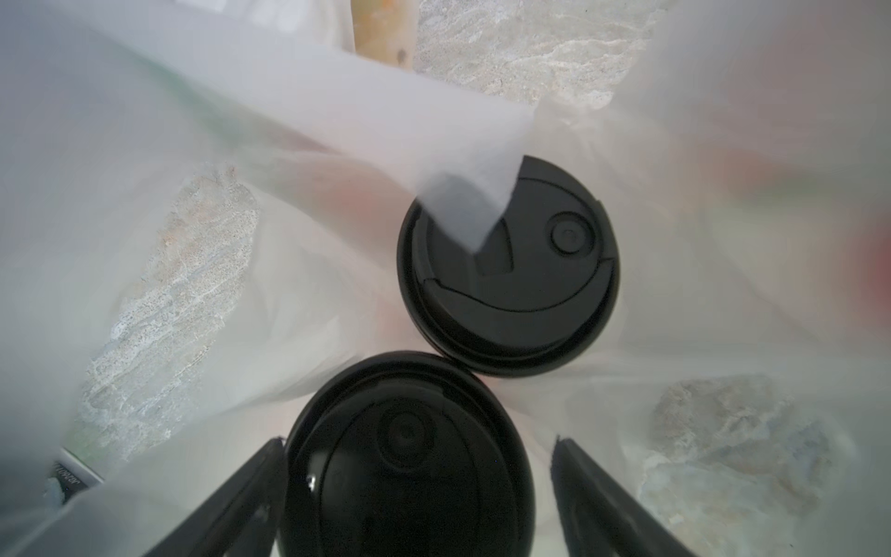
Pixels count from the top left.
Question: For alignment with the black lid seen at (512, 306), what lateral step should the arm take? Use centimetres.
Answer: 3 cm right to line up with the black lid seen at (512, 306).

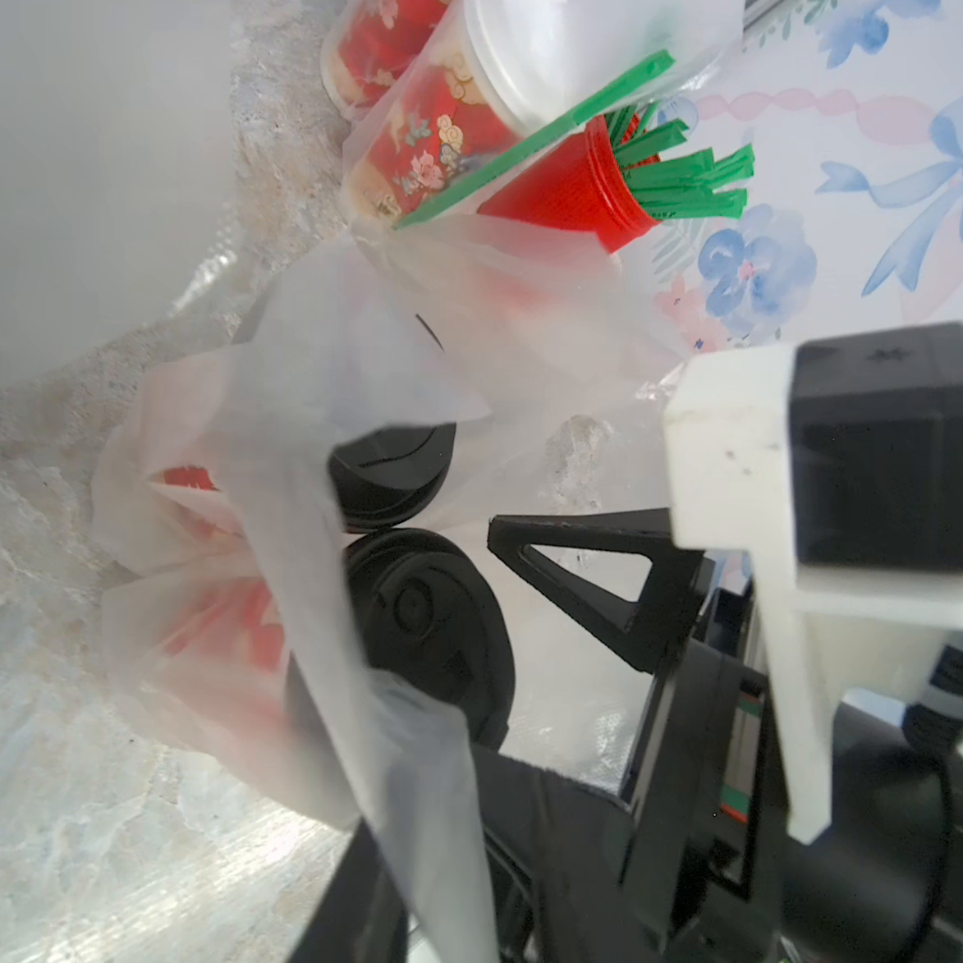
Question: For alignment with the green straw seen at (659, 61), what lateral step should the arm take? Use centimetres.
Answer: 9 cm right to line up with the green straw seen at (659, 61).

